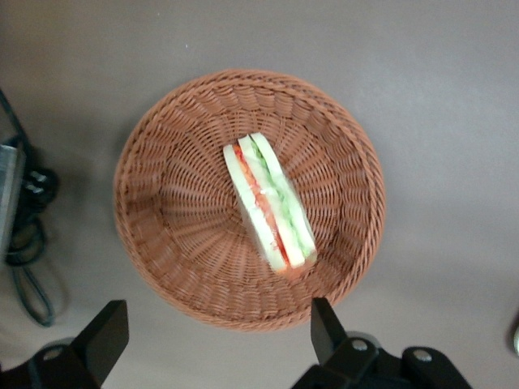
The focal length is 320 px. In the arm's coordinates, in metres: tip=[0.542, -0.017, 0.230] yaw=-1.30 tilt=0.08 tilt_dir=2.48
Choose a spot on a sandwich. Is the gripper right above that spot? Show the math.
Sandwich: pixel (272, 208)
Spot straight below the gripper: (255, 229)
Gap right in the picture ~ 0.015 m
Gap up in the picture ~ 0.018 m
Picture right, in the arm's axes = (cos(yaw), sin(yaw)) = (cos(-1.30), sin(-1.30)) = (0.267, -0.964)
Picture up, in the arm's axes = (-sin(yaw), cos(yaw)) = (0.964, 0.267)
Move = gap right * picture right + gap up * picture up = 0.015 * (0.267, -0.964) + 0.018 * (0.964, 0.267) = (0.021, -0.010) m
New position = tip + move = (0.542, -0.017) + (0.021, -0.010) = (0.563, -0.027) m
Distance to move = sqrt(0.021**2 + (-0.010)**2) = 0.023 m
Lined up (within 0.02 m)? 0.023 >= 0.02, so no
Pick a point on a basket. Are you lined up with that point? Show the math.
Basket: pixel (188, 245)
Spot straight below the gripper: (255, 229)
Gap right in the picture ~ -0.093 m
Gap up in the picture ~ -0.054 m
Picture right, in the arm's axes = (cos(yaw), sin(yaw)) = (cos(-1.30), sin(-1.30)) = (0.267, -0.964)
Picture up, in the arm's axes = (-sin(yaw), cos(yaw)) = (0.964, 0.267)
Move = gap right * picture right + gap up * picture up = -0.093 * (0.267, -0.964) + (-0.054) * (0.964, 0.267) = (-0.077, 0.075) m
New position = tip + move = (0.542, -0.017) + (-0.077, 0.075) = (0.465, 0.058) m
Distance to move = sqrt((-0.077)**2 + 0.075**2) = 0.107 m
Lined up (within 0.02 m)? 0.107 >= 0.02, so no
